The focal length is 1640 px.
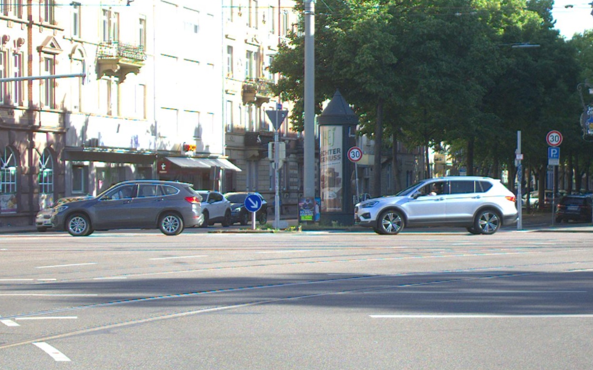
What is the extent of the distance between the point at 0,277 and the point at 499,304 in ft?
26.9

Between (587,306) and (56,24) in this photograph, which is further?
(56,24)

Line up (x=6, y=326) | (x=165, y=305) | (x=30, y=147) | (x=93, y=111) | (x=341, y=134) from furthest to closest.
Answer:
(x=93, y=111) > (x=30, y=147) > (x=341, y=134) > (x=165, y=305) > (x=6, y=326)

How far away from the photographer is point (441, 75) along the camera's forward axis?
2709 inches

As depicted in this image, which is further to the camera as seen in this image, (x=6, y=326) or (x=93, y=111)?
(x=93, y=111)

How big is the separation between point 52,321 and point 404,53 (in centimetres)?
5161

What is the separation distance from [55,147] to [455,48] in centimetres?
1872

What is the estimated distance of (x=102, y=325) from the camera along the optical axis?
15.6 metres

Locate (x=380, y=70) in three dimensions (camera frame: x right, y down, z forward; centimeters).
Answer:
(347, -470, 6757)

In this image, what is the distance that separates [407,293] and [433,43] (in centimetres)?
5040

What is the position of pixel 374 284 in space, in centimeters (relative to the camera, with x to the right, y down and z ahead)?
(103, 130, 2150)

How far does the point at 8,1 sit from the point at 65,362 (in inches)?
2338

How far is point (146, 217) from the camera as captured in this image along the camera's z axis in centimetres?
4740

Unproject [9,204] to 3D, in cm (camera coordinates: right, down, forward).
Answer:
(-1218, 82, 6964)

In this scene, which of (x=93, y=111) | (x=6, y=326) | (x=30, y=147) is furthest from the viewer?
(x=93, y=111)

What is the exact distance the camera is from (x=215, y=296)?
64.3 ft

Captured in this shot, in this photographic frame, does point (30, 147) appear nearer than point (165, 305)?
No

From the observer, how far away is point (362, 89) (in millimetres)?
71068

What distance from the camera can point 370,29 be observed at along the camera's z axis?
6669 cm

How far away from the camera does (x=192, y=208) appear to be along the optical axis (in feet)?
156

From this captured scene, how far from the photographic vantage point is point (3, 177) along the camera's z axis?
69.9 m

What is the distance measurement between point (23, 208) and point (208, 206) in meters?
26.6

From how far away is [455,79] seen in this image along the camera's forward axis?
6821 cm
